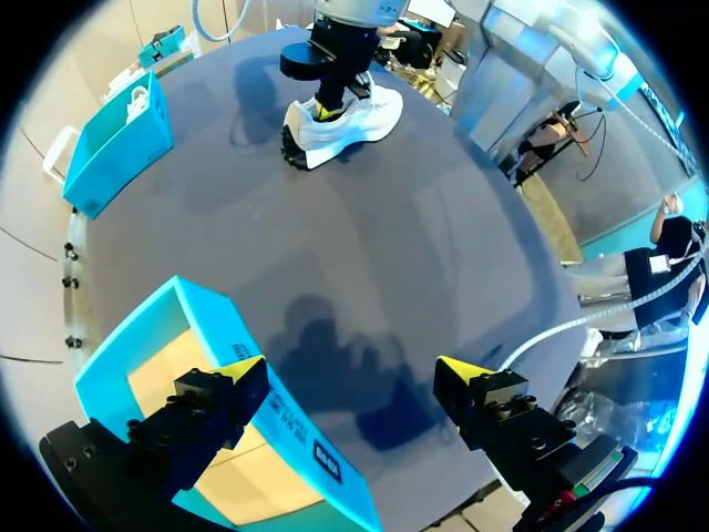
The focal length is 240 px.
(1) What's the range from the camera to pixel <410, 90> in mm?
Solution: About 499 millimetres.
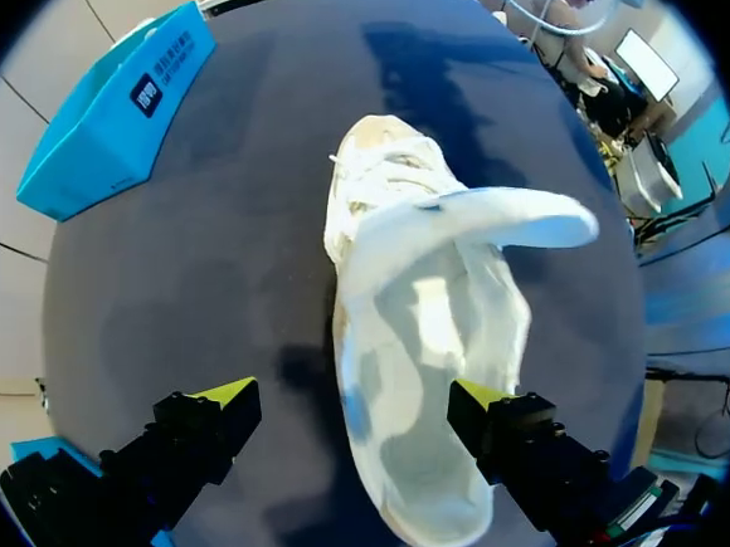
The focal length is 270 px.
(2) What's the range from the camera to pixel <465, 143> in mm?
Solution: About 246 millimetres.
